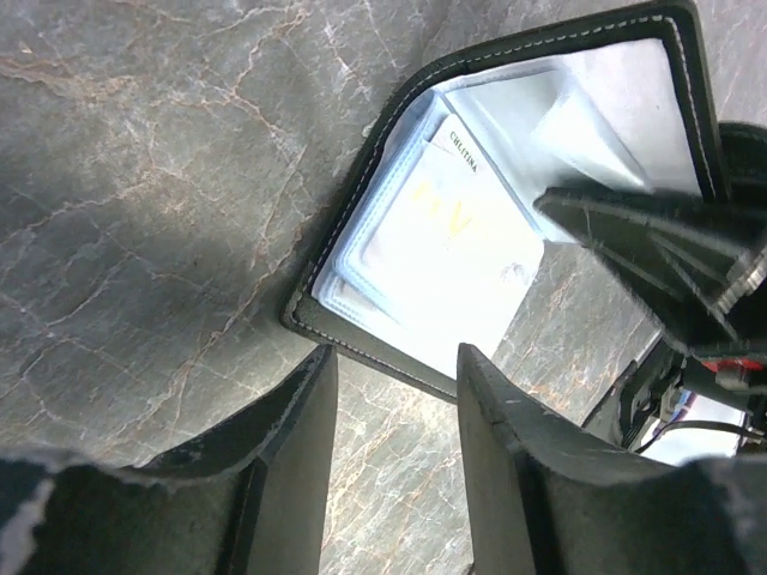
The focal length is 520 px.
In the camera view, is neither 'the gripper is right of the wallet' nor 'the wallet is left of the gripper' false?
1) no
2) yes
1
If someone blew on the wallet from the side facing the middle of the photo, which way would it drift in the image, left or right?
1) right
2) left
1
